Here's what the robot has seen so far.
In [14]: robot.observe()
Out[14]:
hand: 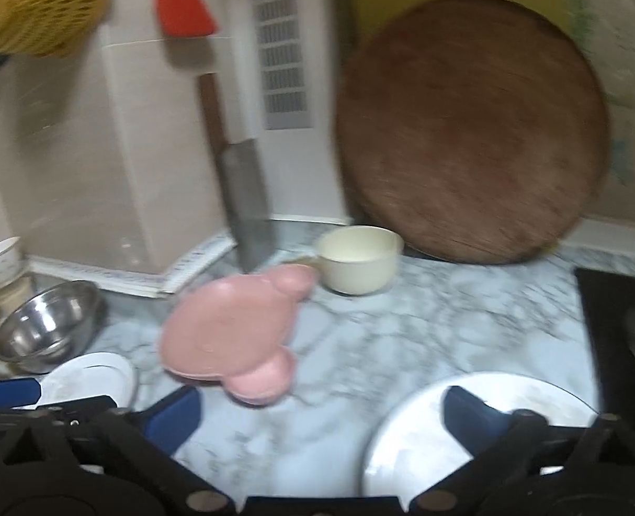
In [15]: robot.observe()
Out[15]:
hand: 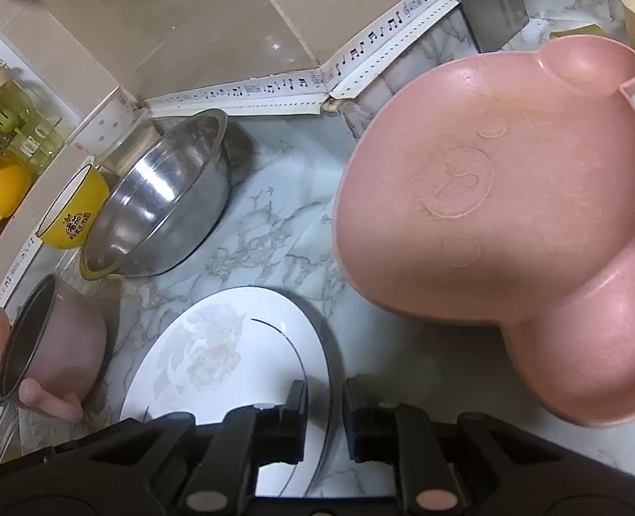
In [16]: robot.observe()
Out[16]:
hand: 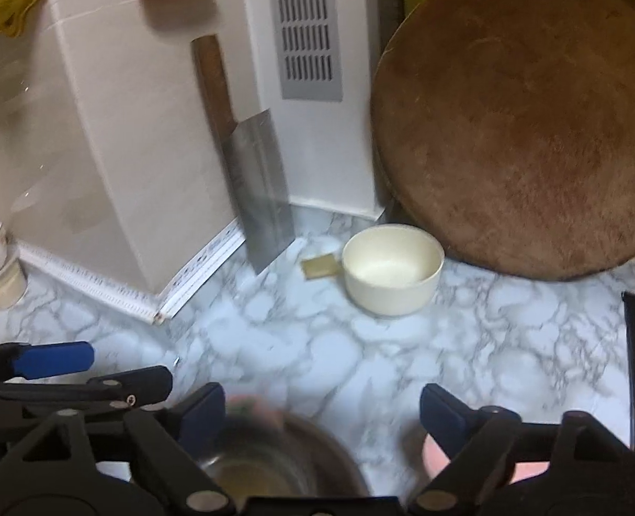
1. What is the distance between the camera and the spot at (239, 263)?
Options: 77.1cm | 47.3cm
47.3cm
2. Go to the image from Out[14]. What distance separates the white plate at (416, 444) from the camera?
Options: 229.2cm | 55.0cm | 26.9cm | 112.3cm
26.9cm
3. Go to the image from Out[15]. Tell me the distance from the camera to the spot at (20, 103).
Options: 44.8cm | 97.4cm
44.8cm
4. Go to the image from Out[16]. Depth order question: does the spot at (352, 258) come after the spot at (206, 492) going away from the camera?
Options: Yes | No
Yes
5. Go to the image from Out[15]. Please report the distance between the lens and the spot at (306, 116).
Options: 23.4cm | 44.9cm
23.4cm
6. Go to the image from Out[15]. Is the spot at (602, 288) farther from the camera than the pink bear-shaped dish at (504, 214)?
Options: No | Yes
No
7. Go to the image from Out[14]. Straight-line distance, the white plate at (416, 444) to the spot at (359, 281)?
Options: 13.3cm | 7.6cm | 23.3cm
23.3cm
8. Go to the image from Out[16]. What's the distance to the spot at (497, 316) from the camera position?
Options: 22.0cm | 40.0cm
40.0cm
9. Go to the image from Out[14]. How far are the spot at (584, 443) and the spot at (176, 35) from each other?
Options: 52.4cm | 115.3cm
52.4cm
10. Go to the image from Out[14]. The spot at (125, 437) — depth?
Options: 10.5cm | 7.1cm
7.1cm
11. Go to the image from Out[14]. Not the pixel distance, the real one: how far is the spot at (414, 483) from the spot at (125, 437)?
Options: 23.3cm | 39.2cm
23.3cm
